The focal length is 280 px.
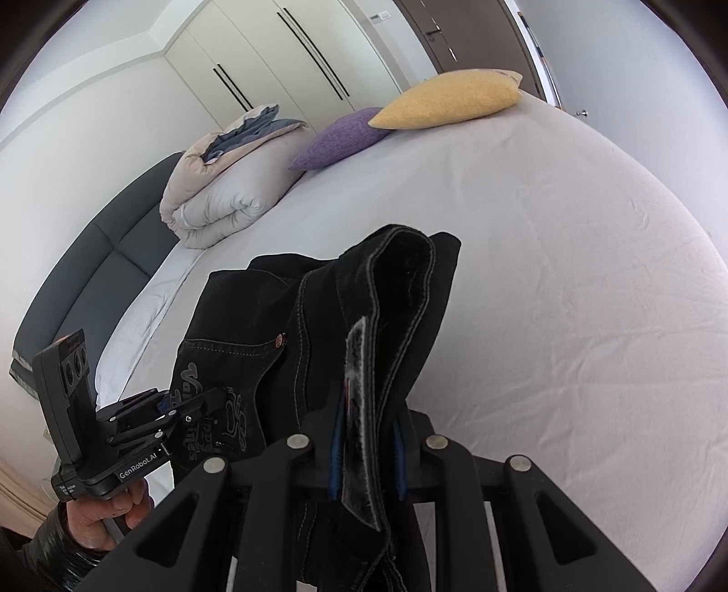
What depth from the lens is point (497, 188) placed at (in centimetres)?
33.9

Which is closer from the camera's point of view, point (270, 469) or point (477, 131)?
point (270, 469)

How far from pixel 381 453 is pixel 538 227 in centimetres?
29.5

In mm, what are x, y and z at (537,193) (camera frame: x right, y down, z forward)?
(230, -159, 288)

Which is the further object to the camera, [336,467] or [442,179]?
[442,179]

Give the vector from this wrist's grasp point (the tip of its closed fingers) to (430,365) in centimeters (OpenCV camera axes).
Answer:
(5.6, 0.8, 9.9)

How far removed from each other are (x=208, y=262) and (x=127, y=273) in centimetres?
88.8

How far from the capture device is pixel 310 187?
87.6 cm

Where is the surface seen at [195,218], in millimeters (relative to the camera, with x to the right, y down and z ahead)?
(-752, -426, 1019)

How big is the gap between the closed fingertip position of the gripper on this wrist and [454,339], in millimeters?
130

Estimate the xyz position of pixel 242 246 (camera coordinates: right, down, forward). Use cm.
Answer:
(-40.2, -22.3, 83.4)

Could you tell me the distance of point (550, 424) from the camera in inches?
5.81

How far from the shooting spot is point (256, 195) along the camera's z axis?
3.046 feet

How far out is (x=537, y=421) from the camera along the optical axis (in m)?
0.15

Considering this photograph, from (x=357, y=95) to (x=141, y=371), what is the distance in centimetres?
298.3

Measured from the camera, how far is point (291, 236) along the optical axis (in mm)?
622

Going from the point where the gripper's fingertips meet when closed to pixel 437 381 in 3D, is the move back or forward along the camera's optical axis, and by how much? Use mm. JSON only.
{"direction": "forward", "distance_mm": 87}

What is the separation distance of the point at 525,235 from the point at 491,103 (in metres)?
0.62

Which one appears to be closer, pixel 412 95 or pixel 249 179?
pixel 412 95

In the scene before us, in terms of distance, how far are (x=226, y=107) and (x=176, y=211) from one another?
2217 millimetres

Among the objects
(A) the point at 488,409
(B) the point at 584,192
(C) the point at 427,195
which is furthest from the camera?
(C) the point at 427,195

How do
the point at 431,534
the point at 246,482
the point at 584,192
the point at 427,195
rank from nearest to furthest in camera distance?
the point at 246,482 → the point at 431,534 → the point at 584,192 → the point at 427,195

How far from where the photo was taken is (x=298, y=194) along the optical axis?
90.1 centimetres

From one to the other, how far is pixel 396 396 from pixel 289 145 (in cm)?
136.5

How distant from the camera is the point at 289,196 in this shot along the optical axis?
0.96 meters

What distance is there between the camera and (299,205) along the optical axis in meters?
0.79

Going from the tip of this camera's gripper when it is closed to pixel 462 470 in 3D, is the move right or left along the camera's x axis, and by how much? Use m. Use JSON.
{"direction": "right", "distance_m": 0.025}
